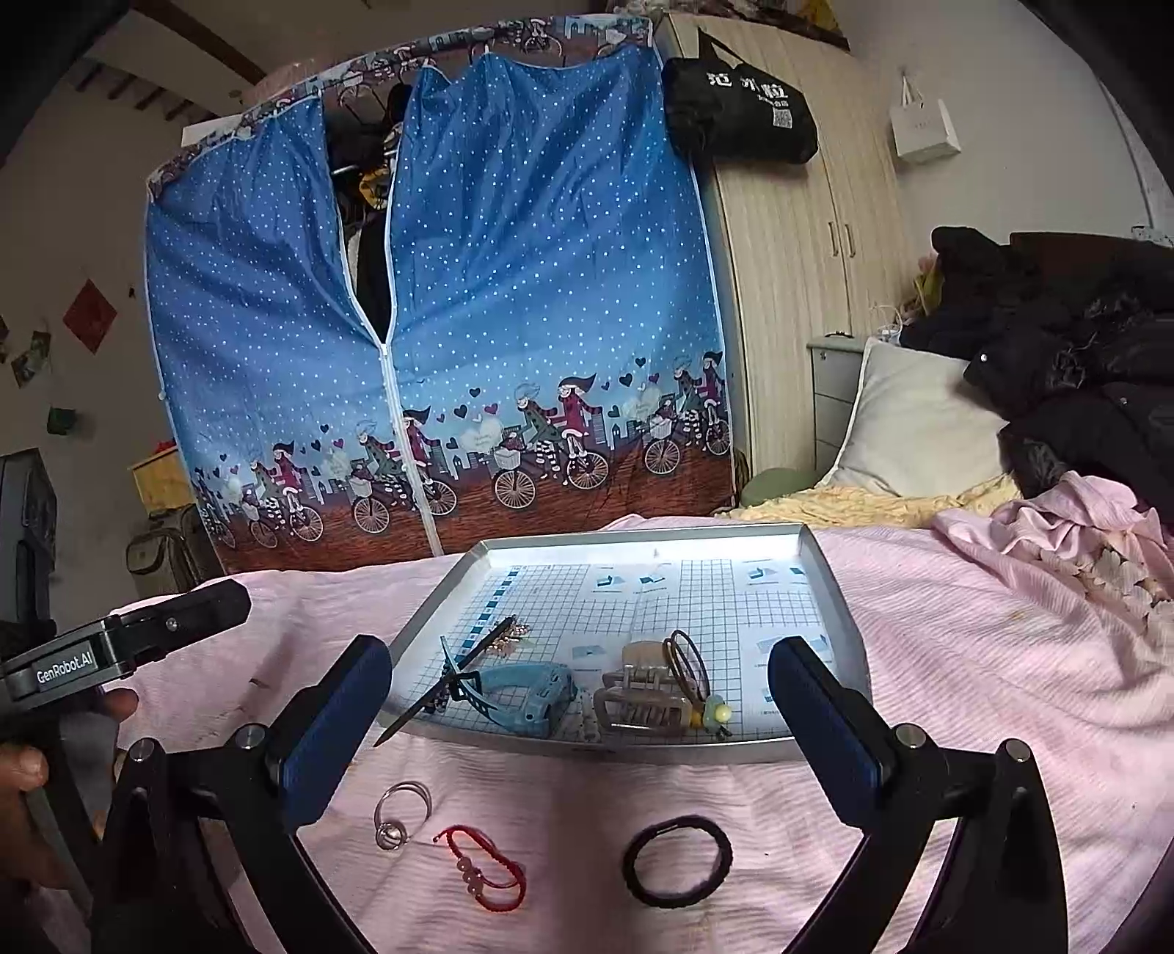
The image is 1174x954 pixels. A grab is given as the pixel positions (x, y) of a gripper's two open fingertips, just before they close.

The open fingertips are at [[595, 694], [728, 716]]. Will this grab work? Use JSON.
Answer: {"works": false, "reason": "slips"}

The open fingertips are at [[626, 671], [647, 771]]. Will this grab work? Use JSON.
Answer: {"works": false, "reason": "blocked"}

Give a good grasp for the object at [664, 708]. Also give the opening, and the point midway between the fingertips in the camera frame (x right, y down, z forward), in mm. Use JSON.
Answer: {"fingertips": [[591, 726], [723, 685]], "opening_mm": 90, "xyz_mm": [50, 124, 264]}

